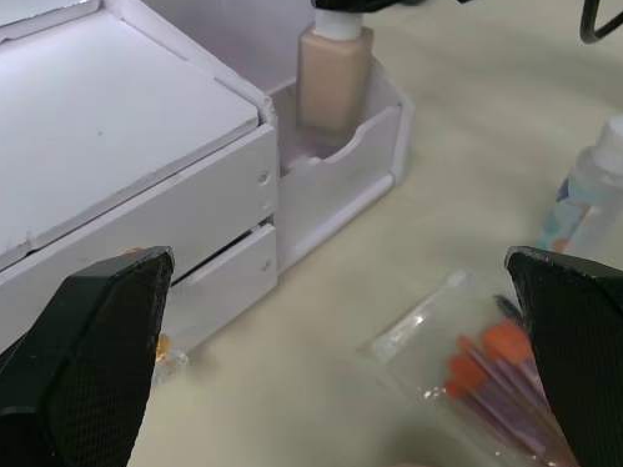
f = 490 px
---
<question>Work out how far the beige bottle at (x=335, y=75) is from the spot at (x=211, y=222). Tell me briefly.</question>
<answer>About 117 mm.</answer>
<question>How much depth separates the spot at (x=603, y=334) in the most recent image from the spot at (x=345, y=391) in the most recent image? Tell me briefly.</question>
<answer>178 mm.</answer>
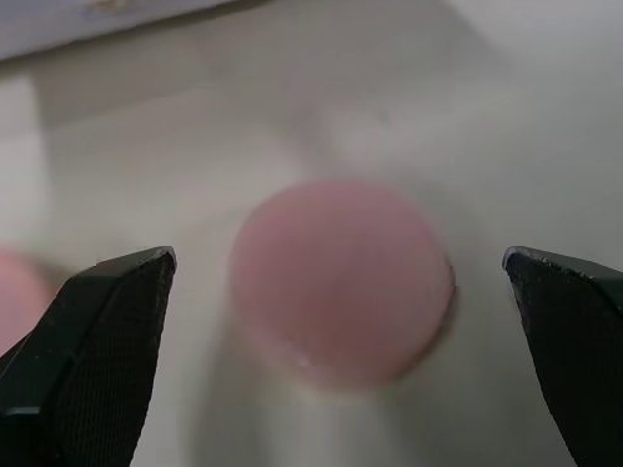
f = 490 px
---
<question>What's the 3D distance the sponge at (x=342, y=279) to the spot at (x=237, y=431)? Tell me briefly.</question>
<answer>Looks like 43 mm.</answer>
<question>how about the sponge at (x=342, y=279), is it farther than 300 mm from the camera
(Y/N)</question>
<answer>N</answer>
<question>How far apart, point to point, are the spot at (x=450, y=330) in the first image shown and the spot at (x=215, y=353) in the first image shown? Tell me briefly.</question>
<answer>Roughly 128 mm.</answer>
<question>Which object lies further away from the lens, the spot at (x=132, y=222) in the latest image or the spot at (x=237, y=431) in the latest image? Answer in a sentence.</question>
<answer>The spot at (x=132, y=222) in the latest image is further away.</answer>
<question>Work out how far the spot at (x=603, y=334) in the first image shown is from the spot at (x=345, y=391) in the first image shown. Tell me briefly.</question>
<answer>About 191 mm apart.</answer>
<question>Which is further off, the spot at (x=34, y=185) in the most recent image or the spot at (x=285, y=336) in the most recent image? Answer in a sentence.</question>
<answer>The spot at (x=34, y=185) in the most recent image is farther.</answer>
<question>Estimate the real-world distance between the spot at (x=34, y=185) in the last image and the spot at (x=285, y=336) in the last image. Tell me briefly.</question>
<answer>roughly 98 mm</answer>
